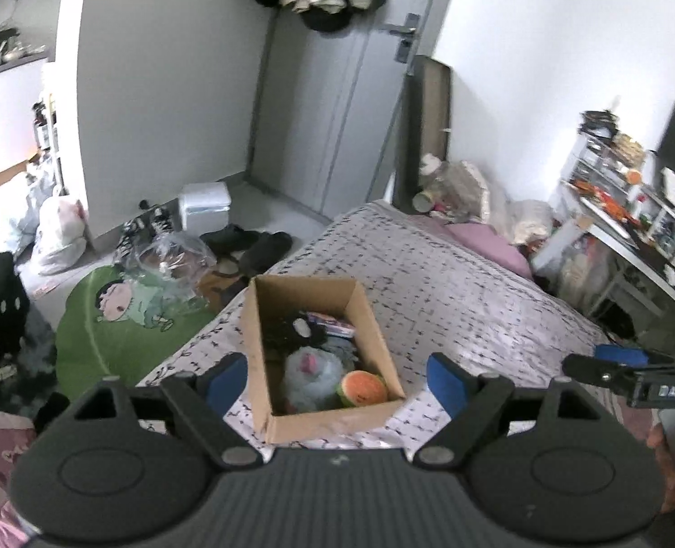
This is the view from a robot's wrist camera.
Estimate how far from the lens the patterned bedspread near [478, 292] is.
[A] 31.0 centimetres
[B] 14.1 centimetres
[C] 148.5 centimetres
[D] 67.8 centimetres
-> [D] 67.8 centimetres
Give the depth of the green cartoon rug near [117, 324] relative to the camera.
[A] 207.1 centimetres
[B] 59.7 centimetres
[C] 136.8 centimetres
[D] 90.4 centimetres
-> [D] 90.4 centimetres
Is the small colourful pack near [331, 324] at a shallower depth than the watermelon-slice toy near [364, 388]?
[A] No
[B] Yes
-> [A] No
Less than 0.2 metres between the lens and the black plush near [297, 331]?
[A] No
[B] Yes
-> [A] No
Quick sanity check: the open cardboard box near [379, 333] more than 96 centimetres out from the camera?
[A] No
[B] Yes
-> [A] No
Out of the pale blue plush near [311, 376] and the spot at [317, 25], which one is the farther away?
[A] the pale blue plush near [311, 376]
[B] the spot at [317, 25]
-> [B] the spot at [317, 25]
